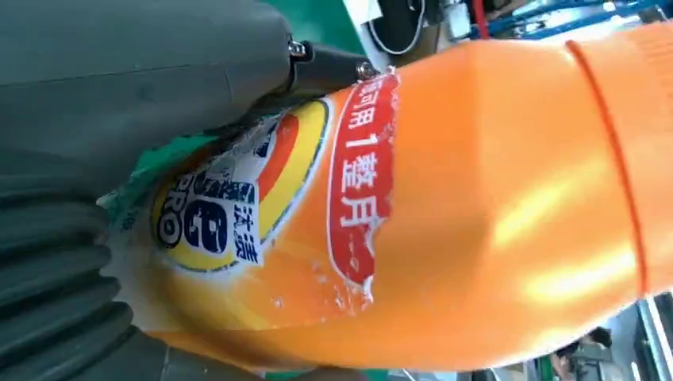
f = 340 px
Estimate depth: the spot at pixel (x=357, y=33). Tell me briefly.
The spot at pixel (x=357, y=33) sits 72.8 centimetres from the camera.
